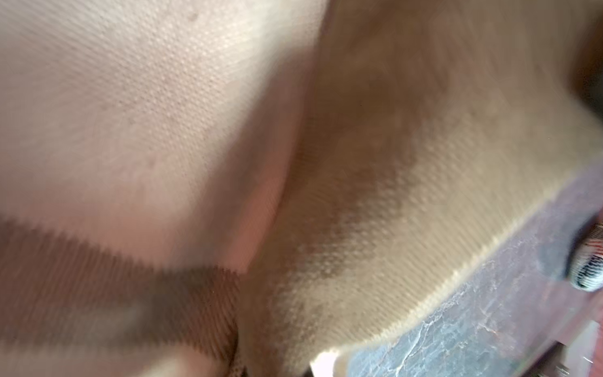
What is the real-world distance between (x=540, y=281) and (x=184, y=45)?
17.33 inches

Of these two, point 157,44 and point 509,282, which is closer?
point 157,44

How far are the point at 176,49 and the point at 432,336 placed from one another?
250 mm

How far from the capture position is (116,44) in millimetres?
65

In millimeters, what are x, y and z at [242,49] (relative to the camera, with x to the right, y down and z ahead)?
(-18, -38, 79)

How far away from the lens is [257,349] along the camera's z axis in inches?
3.13

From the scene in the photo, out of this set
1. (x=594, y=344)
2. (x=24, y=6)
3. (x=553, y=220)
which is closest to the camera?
(x=24, y=6)

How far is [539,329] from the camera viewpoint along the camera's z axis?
37.6 cm

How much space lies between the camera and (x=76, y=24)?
61 millimetres

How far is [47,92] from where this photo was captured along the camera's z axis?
0.202ft

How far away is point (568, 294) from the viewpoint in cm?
42.3

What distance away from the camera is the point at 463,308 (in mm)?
246

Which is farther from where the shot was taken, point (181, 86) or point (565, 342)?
point (565, 342)

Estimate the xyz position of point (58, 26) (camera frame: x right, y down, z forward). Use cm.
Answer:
(-5.8, -3.6, 6.0)

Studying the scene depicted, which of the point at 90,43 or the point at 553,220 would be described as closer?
the point at 90,43

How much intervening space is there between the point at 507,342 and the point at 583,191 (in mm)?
212

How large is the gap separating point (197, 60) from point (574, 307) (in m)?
0.622

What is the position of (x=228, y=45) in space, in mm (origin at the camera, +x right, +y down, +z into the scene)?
(-21, -38, 77)

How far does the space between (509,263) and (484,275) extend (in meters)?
0.050

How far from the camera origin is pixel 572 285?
0.431 m

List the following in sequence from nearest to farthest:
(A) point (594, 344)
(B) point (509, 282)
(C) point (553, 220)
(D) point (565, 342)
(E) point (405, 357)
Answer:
1. (E) point (405, 357)
2. (B) point (509, 282)
3. (C) point (553, 220)
4. (D) point (565, 342)
5. (A) point (594, 344)

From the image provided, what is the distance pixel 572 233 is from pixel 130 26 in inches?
20.37

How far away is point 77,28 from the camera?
0.202ft
